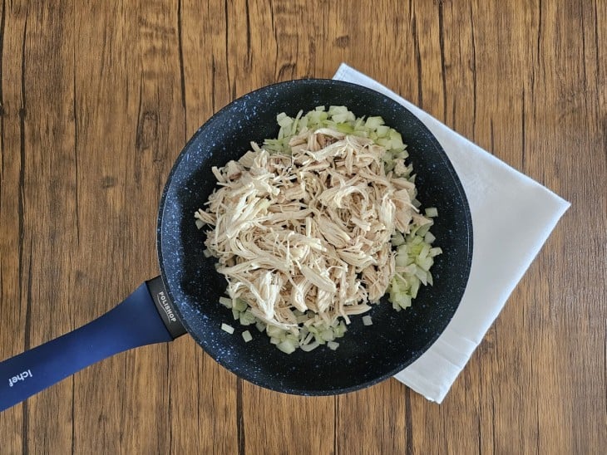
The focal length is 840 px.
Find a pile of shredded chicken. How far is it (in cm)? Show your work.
Pixel: (308, 227)
Endpoints: (219, 269), (408, 181)
Span in pixels = √((408 - 219)² + (269 - 181)²) = 208 px
Physical span ≈ 15.7 cm
Distance = focal length · physical span / span in pixels = 840 · 15.7 / 208 = 63.4 cm
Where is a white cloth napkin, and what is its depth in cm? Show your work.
Pixel: (491, 245)
Endpoints: (438, 402), (481, 150)
Span in pixels = √((481 - 438)² + (402 - 150)²) = 256 px
Physical span ≈ 20.9 cm
Distance = focal length · physical span / span in pixels = 840 · 20.9 / 256 = 68.6 cm
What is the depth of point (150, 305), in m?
0.640
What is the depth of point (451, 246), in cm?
64.0
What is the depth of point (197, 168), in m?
0.639
